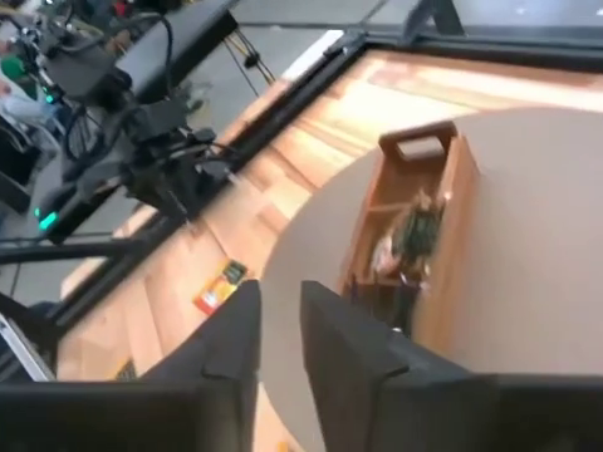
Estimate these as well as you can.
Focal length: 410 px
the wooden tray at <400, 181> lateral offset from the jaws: 15 cm to the right
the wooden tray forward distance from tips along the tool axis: 31 cm
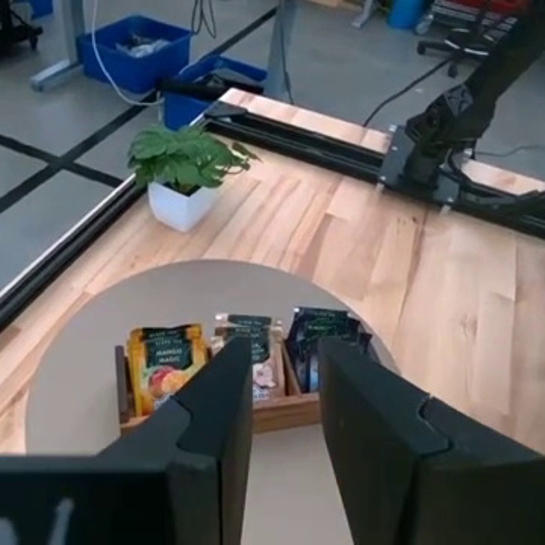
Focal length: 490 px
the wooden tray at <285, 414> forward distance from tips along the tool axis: 28 cm
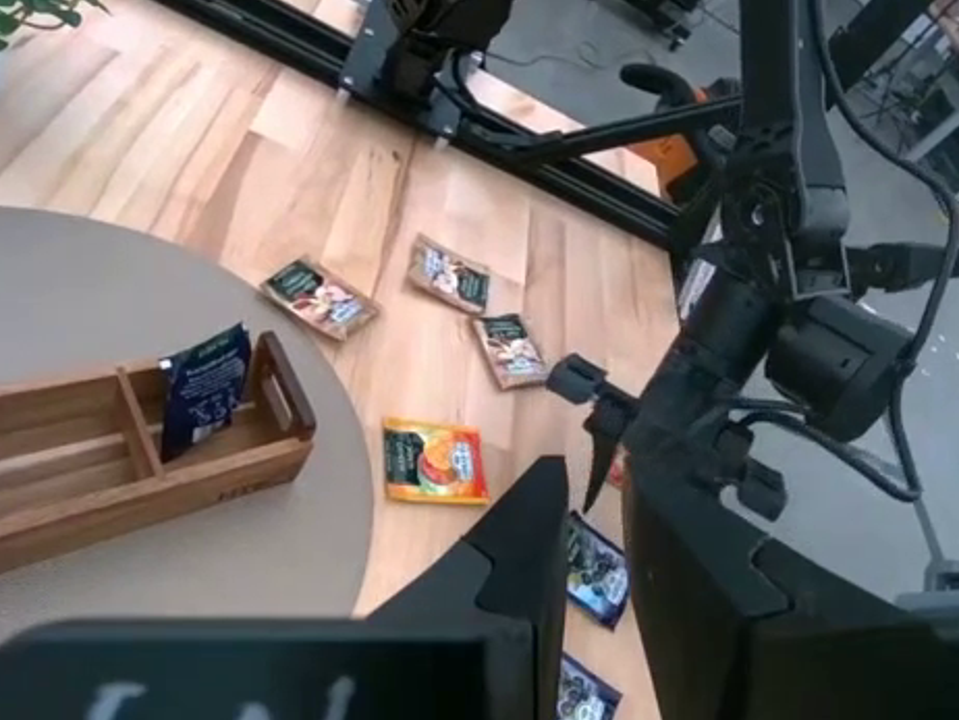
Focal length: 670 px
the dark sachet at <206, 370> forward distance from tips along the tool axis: 25 cm
